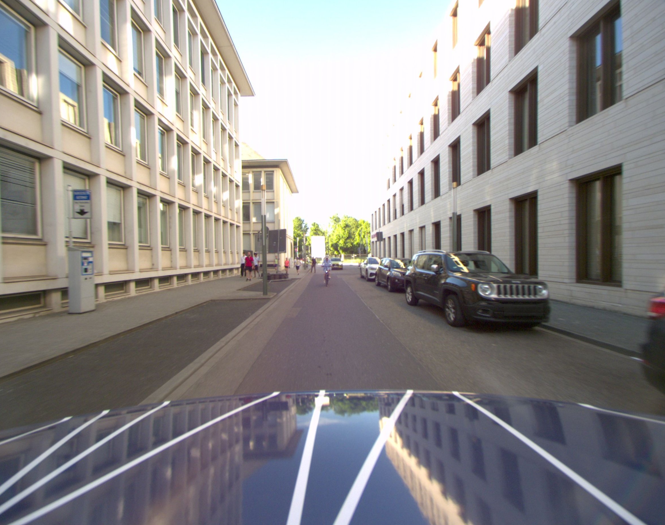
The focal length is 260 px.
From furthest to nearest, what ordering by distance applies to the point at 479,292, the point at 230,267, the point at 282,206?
the point at 282,206 > the point at 230,267 > the point at 479,292

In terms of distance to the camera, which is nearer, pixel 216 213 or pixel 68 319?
pixel 68 319

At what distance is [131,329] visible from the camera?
222 inches

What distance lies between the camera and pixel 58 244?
6.23 meters

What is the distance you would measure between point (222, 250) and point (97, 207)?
9.26 metres

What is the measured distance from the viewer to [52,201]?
611 centimetres

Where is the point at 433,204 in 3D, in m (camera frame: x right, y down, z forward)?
(6.53, -3.76, 17.09)

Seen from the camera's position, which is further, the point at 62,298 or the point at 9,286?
the point at 62,298

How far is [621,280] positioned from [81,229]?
571 inches

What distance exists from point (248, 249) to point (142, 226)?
17.8 metres

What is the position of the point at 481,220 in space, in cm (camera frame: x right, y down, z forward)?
(692, -196, 1237)

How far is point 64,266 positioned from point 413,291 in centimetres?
956

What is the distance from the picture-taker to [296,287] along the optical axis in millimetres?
15245

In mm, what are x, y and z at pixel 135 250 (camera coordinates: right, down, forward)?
(-6952, -410, 8845)

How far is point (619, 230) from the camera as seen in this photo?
272 inches

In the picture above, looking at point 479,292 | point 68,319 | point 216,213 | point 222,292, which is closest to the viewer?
point 479,292

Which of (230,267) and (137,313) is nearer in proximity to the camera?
(137,313)

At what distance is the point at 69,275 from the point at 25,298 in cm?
86

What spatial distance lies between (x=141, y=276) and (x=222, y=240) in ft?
25.0

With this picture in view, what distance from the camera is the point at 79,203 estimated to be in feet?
20.2

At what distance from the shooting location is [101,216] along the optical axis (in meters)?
7.47

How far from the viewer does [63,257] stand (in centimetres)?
658

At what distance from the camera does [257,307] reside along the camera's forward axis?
8.78m
